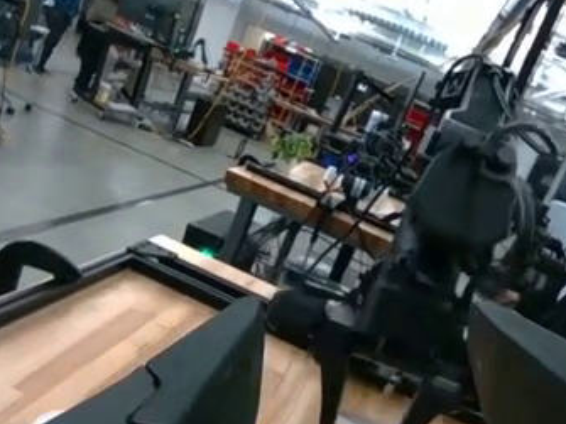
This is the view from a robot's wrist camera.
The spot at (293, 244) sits 2.5 m from the camera.
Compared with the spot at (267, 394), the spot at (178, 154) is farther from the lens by 4.7 m.
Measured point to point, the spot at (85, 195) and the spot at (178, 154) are 1.6 m apart.
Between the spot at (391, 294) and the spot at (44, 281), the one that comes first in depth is the spot at (391, 294).
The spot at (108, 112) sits 5.7 m from the camera.
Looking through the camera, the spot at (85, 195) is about 3.9 m away.
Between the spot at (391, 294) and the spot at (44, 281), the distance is 0.5 m.
